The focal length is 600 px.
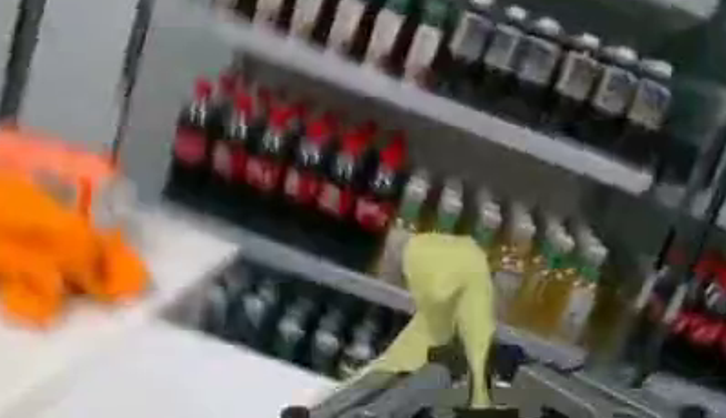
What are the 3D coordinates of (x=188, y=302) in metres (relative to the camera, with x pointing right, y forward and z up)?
(-0.204, 0.749, -0.111)

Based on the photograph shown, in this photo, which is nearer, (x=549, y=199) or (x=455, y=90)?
(x=455, y=90)

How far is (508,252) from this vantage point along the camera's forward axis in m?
1.131

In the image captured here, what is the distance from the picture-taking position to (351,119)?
1.391 meters

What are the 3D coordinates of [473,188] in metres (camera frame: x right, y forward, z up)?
(0.238, 1.270, 0.043)

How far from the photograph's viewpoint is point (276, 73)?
1.430 metres

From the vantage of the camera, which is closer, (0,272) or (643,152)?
(0,272)

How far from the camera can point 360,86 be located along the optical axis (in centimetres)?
111.8

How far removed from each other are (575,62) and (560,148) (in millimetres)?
164

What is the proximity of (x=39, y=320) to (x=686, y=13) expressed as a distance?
111.9cm

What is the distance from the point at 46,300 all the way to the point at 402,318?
892 millimetres

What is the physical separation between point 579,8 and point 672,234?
60.0cm

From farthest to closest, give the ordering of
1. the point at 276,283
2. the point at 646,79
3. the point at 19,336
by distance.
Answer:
the point at 276,283, the point at 646,79, the point at 19,336

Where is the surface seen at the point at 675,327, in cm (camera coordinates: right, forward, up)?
(60.7, 110.2, -23.1)

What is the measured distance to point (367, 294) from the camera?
1.136 metres

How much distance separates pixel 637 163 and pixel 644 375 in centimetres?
39.0

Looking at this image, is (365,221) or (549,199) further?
(549,199)

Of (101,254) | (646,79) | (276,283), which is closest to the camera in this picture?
(101,254)

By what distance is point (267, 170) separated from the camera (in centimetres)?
114.3

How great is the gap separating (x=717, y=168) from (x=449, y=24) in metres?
0.538

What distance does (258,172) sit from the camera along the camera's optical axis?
114.1 cm

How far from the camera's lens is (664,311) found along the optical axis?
991mm

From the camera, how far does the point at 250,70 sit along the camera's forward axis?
4.742ft
